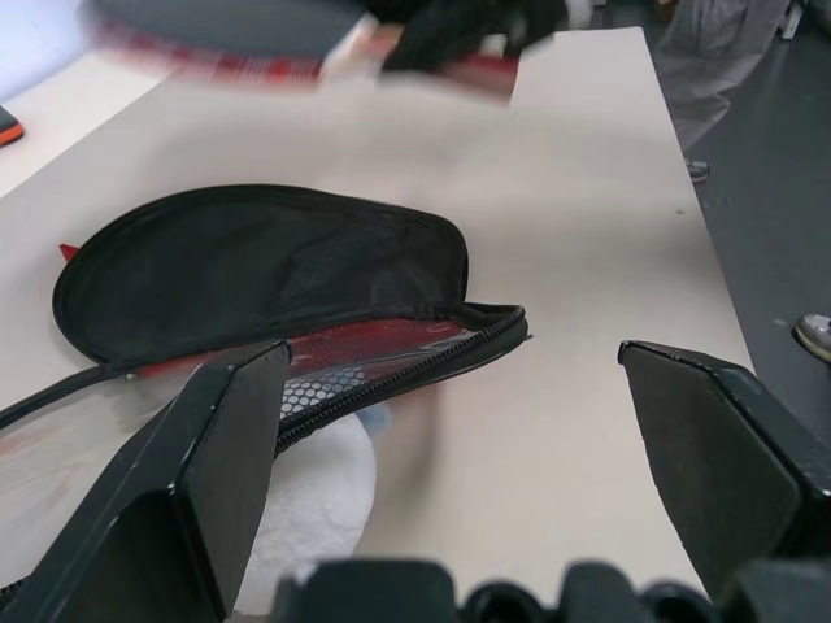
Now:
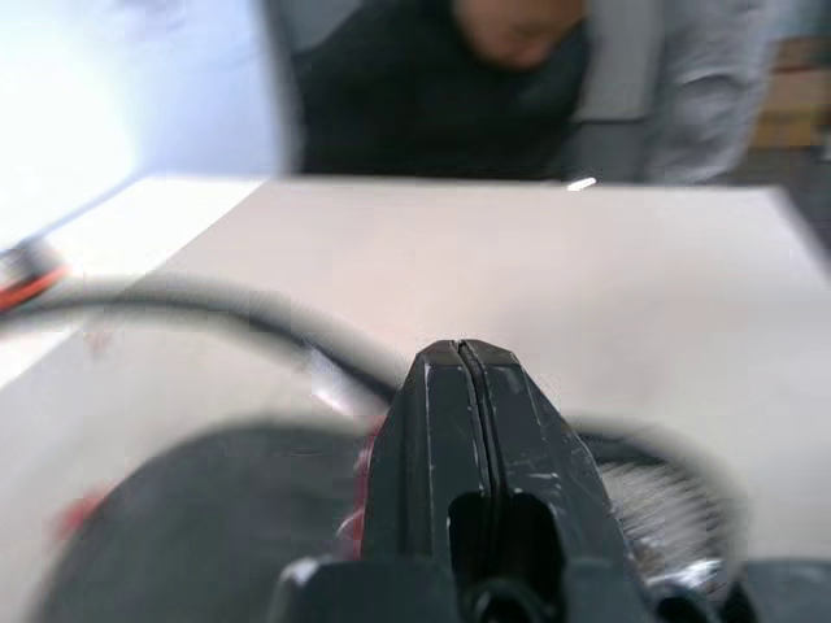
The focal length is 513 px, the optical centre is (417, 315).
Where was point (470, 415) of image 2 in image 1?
on the gripper
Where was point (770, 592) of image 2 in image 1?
on the gripper
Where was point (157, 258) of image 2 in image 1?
[107, 114]
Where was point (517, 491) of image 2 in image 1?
on the gripper
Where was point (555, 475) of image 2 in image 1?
on the gripper
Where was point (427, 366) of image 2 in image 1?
on the gripper
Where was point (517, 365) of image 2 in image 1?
on the gripper
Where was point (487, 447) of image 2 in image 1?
on the gripper
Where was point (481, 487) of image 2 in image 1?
on the gripper
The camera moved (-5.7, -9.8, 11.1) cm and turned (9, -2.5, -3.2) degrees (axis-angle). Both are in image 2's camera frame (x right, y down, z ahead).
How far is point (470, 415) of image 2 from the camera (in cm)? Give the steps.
In image 1: it moves with the camera, so can't triangulate
Estimated depth ≈ 6.9 cm
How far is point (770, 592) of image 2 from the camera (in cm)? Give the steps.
In image 1: it moves with the camera, so can't triangulate
Estimated depth ≈ 5.0 cm
